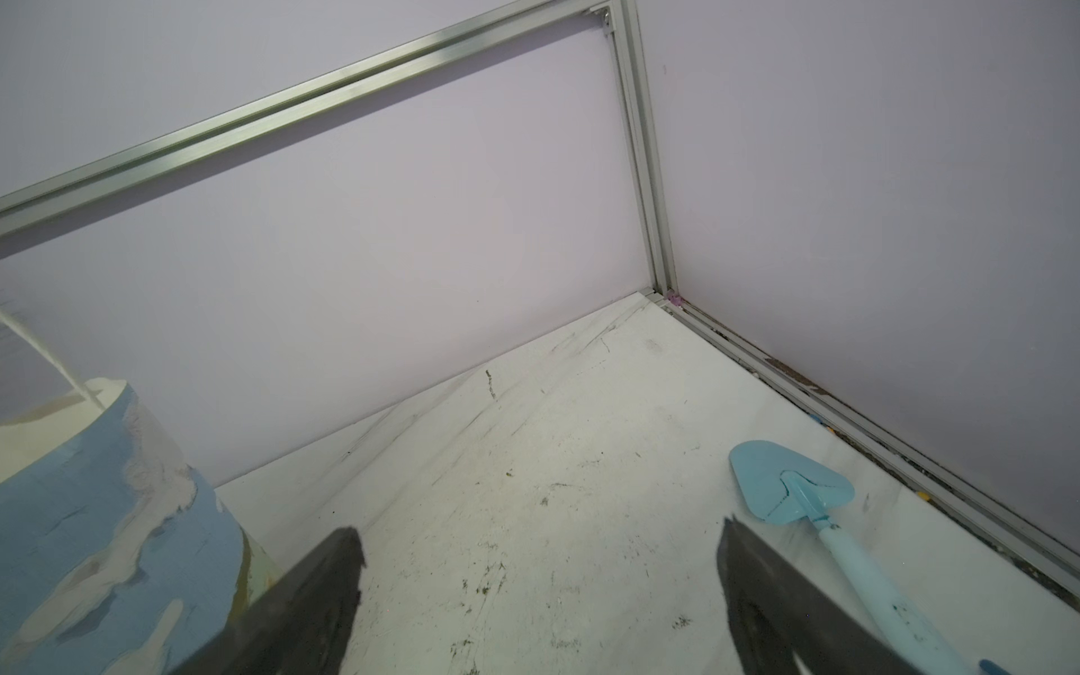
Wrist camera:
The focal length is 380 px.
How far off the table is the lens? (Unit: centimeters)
30.9
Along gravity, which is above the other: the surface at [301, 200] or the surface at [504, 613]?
surface at [301, 200]
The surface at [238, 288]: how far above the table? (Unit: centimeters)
22.8
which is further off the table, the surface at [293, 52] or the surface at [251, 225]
surface at [293, 52]
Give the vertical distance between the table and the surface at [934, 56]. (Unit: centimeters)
25.1
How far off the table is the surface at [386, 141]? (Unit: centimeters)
31.8
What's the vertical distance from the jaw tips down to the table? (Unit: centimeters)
22.1
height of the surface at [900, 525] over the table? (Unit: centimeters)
0.0
